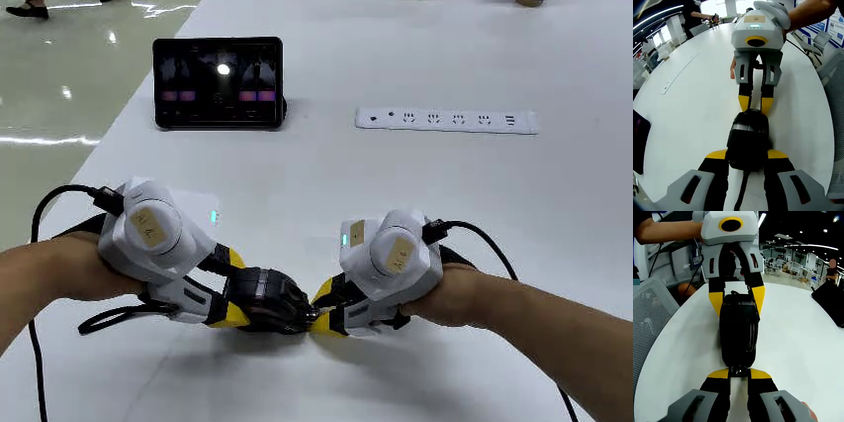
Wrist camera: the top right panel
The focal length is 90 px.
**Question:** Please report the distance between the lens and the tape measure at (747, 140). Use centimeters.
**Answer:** 8.8 centimeters

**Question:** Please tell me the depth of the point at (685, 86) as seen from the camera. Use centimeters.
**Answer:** 29.5 centimeters

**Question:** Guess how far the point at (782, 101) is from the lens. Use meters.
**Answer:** 0.209 meters

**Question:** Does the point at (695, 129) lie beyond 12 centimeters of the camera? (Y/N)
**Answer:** Y

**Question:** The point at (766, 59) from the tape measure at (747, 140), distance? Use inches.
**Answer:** 5.3 inches

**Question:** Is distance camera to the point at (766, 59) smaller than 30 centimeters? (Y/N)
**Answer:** Y

